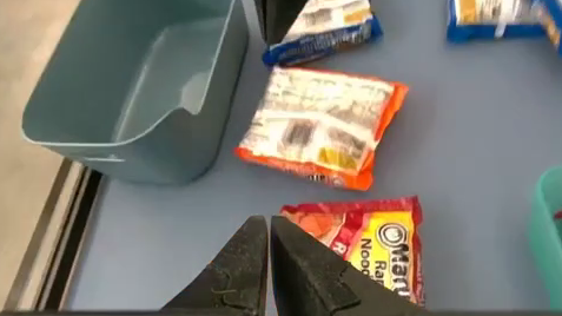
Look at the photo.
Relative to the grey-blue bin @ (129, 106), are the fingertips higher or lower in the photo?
In the photo, the fingertips appear lower than the grey-blue bin @ (129, 106).

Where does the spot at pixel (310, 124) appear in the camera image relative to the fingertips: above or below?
In the camera image, the spot at pixel (310, 124) is above the fingertips.

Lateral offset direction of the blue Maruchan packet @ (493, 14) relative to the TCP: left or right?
Pretty sure it's right.

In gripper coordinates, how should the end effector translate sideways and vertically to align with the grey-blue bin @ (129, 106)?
The alignment correction needed for the grey-blue bin @ (129, 106) in the gripper frame is 14.9 centimetres to the left and 4.4 centimetres down.

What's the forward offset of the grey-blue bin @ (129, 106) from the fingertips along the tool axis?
Estimated 40.3 centimetres.

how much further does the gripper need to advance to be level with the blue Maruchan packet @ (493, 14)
About 27.5 centimetres.

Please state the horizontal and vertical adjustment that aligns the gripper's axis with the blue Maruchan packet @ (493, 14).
Shift 22.6 centimetres to the right and 6.7 centimetres up.

